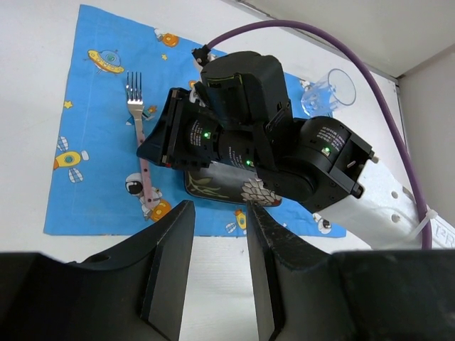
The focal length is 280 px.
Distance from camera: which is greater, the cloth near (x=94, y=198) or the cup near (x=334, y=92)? cup
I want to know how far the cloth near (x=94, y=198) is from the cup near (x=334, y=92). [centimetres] 49.6
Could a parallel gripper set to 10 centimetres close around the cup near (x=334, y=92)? yes
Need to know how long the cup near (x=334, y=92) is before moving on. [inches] 4.5
